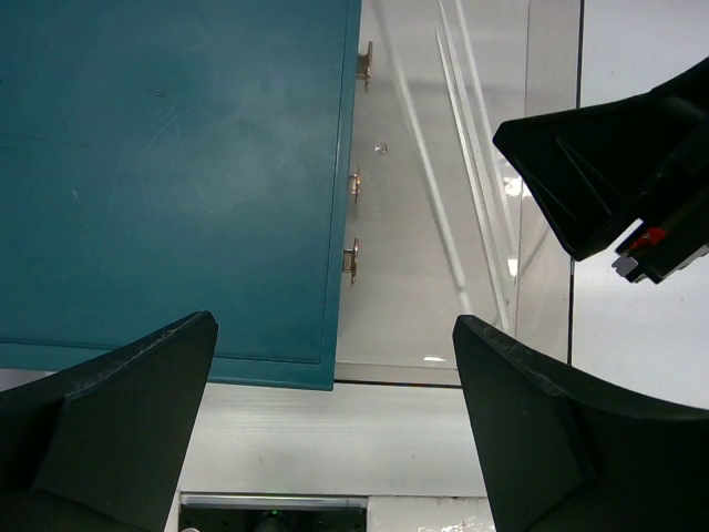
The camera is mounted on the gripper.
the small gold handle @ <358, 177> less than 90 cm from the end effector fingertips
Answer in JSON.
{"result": true}
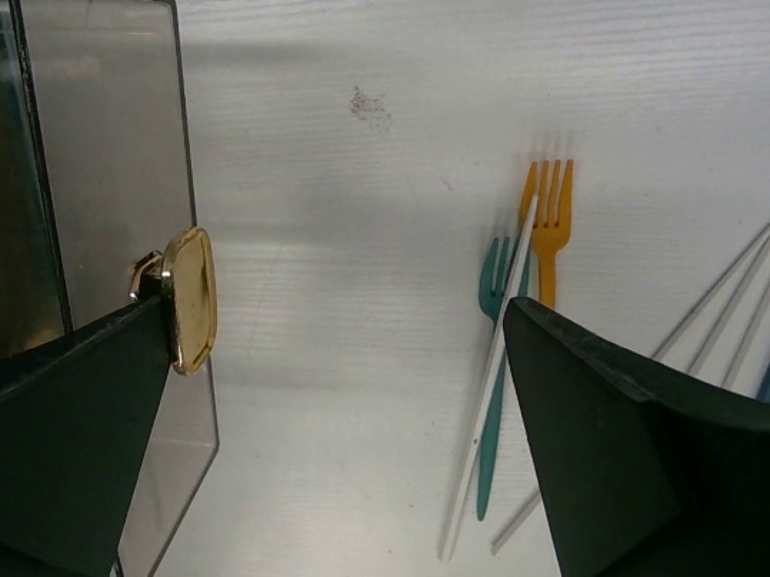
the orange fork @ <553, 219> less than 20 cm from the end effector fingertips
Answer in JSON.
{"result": true}
